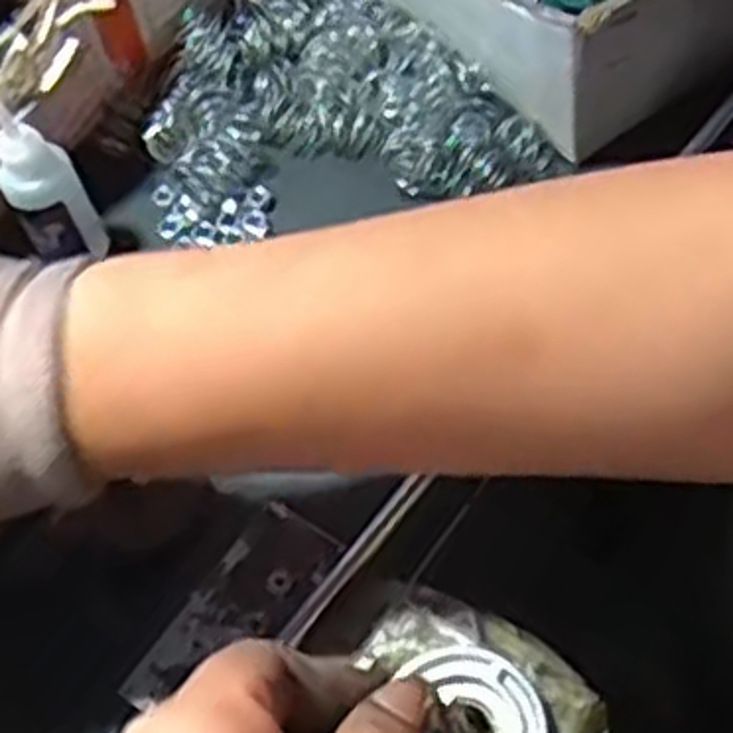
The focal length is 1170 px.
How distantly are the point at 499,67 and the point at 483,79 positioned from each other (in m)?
0.015

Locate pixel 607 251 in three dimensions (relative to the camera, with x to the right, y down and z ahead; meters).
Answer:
(0.059, -0.028, 0.282)

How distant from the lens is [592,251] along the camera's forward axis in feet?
0.930

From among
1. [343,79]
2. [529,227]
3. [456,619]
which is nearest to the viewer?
[529,227]

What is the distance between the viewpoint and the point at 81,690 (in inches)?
16.18

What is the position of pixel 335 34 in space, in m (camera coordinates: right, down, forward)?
(-0.012, -0.134, 0.466)

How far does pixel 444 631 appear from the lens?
13.51 inches

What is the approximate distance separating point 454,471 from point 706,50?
8.04 inches

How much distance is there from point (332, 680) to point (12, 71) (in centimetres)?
25.0

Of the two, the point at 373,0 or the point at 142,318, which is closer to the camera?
the point at 142,318

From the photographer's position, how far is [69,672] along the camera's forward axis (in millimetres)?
412

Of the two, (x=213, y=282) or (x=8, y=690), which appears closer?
(x=213, y=282)

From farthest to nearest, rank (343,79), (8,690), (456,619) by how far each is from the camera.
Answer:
(343,79) > (8,690) > (456,619)

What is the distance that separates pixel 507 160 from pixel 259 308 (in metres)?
0.187

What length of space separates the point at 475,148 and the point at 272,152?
8.3 cm

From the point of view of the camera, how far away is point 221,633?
0.374 m

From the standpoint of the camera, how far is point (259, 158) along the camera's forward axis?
470mm

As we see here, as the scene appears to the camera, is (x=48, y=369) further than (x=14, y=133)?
No

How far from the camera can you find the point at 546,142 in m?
0.449

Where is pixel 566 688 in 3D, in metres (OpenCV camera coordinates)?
(0.056, 0.089, 0.330)

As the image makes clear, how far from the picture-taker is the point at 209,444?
0.980ft

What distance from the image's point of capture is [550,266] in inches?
11.17

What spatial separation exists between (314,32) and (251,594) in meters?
0.227
